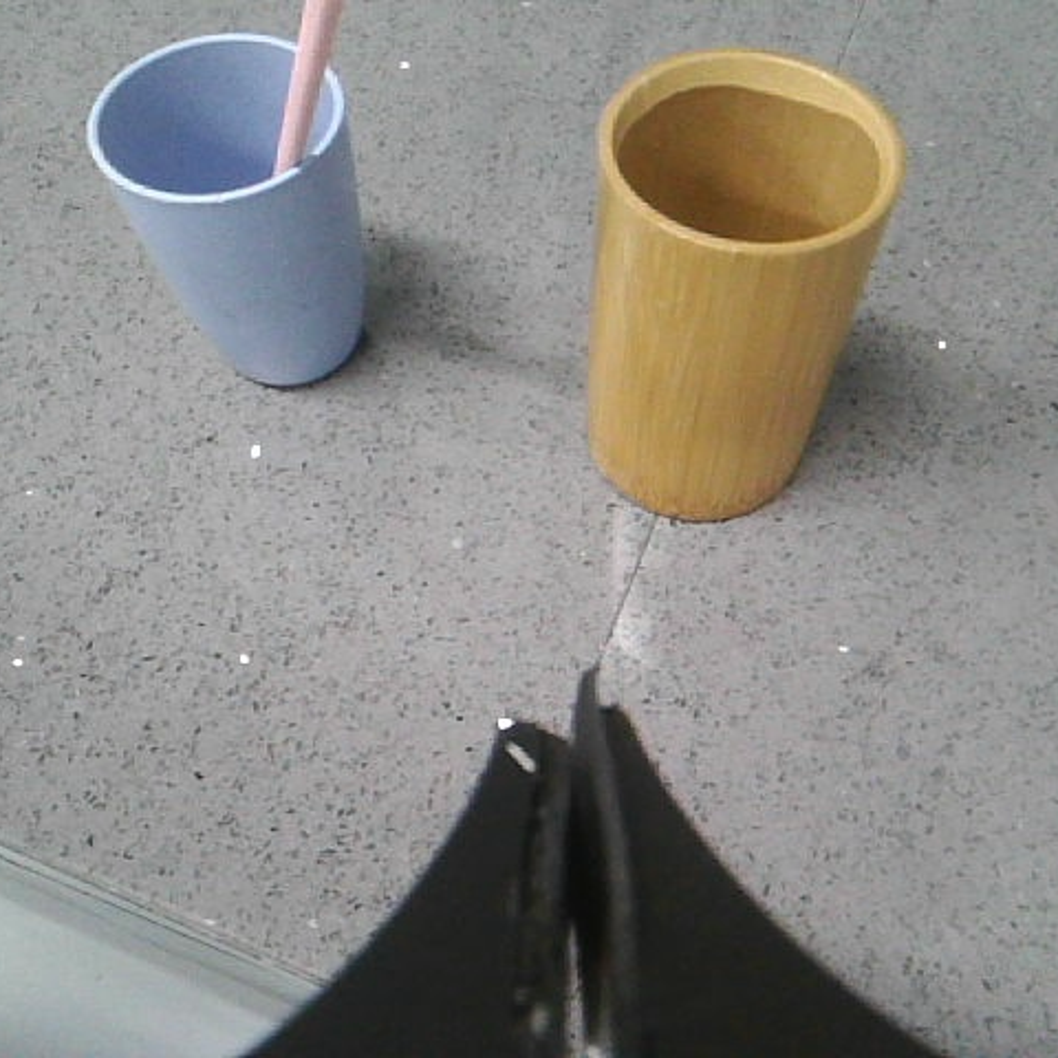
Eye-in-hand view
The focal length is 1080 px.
If you had to point to where the blue cup is, would you point left or right of centre?
left
Which way should the bamboo holder located at (752, 170) slide to get farther from the centre of the photo, left or right?
right
